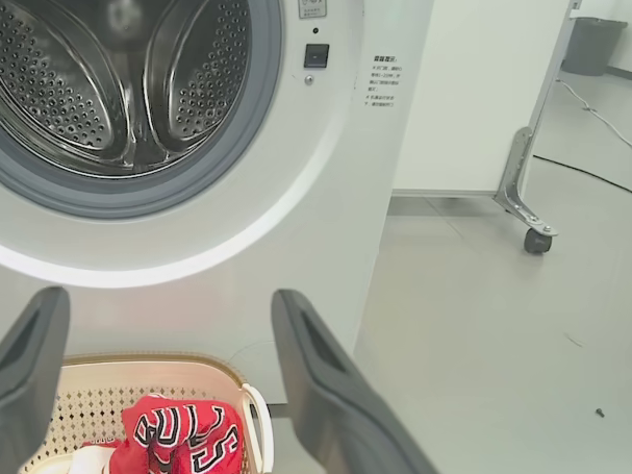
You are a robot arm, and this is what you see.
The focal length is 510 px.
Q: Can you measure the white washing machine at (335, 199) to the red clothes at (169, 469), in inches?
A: 13in.
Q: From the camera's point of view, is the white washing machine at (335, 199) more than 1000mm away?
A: No.
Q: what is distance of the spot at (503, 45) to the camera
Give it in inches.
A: 49in.
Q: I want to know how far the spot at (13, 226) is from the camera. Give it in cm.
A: 48cm.
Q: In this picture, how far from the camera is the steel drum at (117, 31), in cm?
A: 72cm.
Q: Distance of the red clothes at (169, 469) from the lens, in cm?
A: 47cm.
